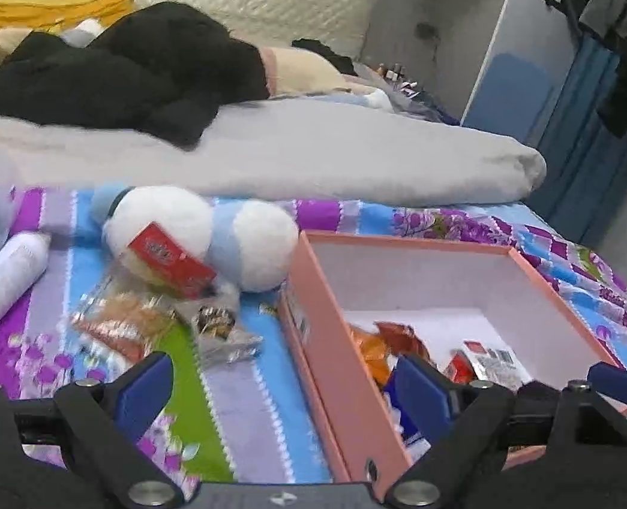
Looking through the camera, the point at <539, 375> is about 56.1 cm away.
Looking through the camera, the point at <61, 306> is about 45.5 cm away.
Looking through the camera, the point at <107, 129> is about 71.5 cm away.
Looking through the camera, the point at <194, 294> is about 51.4 cm away.
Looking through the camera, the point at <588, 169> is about 217.6 cm away.
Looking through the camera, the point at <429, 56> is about 218.9 cm away.
